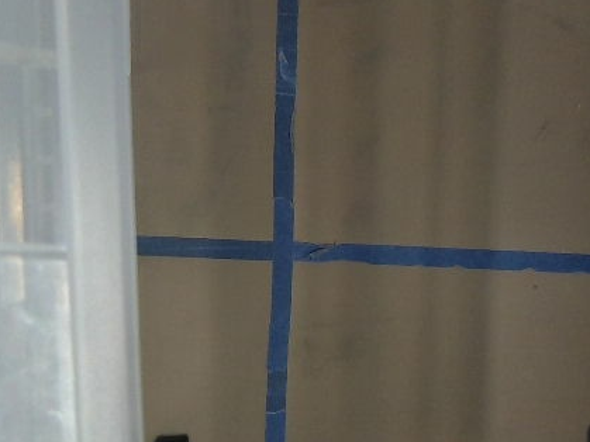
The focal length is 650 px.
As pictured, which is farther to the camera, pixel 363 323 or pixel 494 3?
pixel 363 323

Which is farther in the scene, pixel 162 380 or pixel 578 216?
pixel 162 380

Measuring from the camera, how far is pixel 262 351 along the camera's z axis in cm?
33.6

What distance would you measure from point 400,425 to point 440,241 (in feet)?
0.32

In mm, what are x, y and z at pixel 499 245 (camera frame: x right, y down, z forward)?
(101, 12, 320)

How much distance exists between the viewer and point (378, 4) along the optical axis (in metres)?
0.31

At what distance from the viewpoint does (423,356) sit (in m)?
0.33

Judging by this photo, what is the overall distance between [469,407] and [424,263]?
3.13 inches

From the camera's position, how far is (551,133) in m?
0.31

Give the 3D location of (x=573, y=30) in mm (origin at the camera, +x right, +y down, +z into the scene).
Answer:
(132, -91, 302)

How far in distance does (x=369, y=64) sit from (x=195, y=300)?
0.15 metres

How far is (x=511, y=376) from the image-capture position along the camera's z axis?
13.01 inches

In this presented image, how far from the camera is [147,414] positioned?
344 millimetres

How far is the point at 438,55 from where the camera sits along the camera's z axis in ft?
1.01

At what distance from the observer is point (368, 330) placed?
0.33m

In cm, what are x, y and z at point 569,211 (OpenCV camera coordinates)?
(13.5, -0.4, 31.5)

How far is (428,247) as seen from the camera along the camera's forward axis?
32.3 centimetres

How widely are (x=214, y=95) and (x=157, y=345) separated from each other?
0.13m

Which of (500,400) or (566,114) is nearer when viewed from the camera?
(566,114)

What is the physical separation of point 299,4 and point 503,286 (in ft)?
0.56

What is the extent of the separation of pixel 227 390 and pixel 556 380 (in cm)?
16.9
